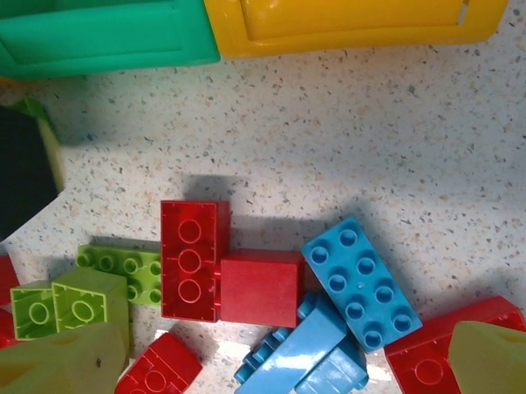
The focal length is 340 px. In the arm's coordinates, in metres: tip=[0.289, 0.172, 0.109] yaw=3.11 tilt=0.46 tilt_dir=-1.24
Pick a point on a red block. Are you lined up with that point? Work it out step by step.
Red block: pixel (262, 288)
Spot straight below the gripper: (312, 276)
Error right in the picture: about -0.023 m
Error up in the picture: about -0.004 m
Picture right, in the arm's axes = (cos(yaw), sin(yaw)) = (cos(3.11), sin(3.11)) = (-1.000, 0.032)
Picture up, in the arm's axes = (-sin(yaw), cos(yaw)) = (-0.032, -1.000)
Move = error right * picture right + error up * picture up = -0.023 * (-1.000, 0.032) + (-0.004) * (-0.032, -1.000) = (0.023, 0.003) m
New position = tip + move = (0.289, 0.172) + (0.023, 0.003) = (0.312, 0.175) m
Length of the move = sqrt(0.023^2 + 0.003^2) = 0.023 m
Lined up (within 0.02 m)? 0.023 >= 0.02, so no
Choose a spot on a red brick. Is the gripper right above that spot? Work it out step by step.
Red brick: pixel (194, 260)
Spot straight below the gripper: (312, 276)
Error right in the picture: about -0.062 m
Error up in the picture: about 0.007 m
Picture right, in the arm's axes = (cos(yaw), sin(yaw)) = (cos(3.11), sin(3.11)) = (-1.000, 0.032)
Picture up, in the arm's axes = (-sin(yaw), cos(yaw)) = (-0.032, -1.000)
Move = error right * picture right + error up * picture up = -0.062 * (-1.000, 0.032) + 0.007 * (-0.032, -1.000) = (0.062, -0.009) m
New position = tip + move = (0.289, 0.172) + (0.062, -0.009) = (0.351, 0.163) m
Length of the move = sqrt(0.062^2 + (-0.009)^2) = 0.063 m
Lined up (within 0.02 m)? 0.063 >= 0.02, so no
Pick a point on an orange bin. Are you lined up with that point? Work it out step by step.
Orange bin: pixel (349, 22)
Spot straight below the gripper: (312, 276)
Error right in the picture: about 0.018 m
Error up in the picture: about 0.113 m
Picture right, in the arm's axes = (cos(yaw), sin(yaw)) = (cos(3.11), sin(3.11)) = (-1.000, 0.032)
Picture up, in the arm's axes = (-sin(yaw), cos(yaw)) = (-0.032, -1.000)
Move = error right * picture right + error up * picture up = 0.018 * (-1.000, 0.032) + 0.113 * (-0.032, -1.000) = (-0.022, -0.112) m
New position = tip + move = (0.289, 0.172) + (-0.022, -0.112) = (0.267, 0.060) m
Length of the move = sqrt((-0.022)^2 + (-0.112)^2) = 0.114 m
Lined up (within 0.02 m)? 0.114 >= 0.02, so no
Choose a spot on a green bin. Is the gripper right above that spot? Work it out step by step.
Green bin: pixel (105, 35)
Spot straight below the gripper: (312, 276)
Error right in the picture: about -0.095 m
Error up in the picture: about 0.117 m
Picture right, in the arm's axes = (cos(yaw), sin(yaw)) = (cos(3.11), sin(3.11)) = (-1.000, 0.032)
Picture up, in the arm's axes = (-sin(yaw), cos(yaw)) = (-0.032, -1.000)
Move = error right * picture right + error up * picture up = -0.095 * (-1.000, 0.032) + 0.117 * (-0.032, -1.000) = (0.091, -0.120) m
New position = tip + move = (0.289, 0.172) + (0.091, -0.120) = (0.380, 0.052) m
Length of the move = sqrt(0.091^2 + (-0.120)^2) = 0.151 m
Lined up (within 0.02 m)? 0.151 >= 0.02, so no
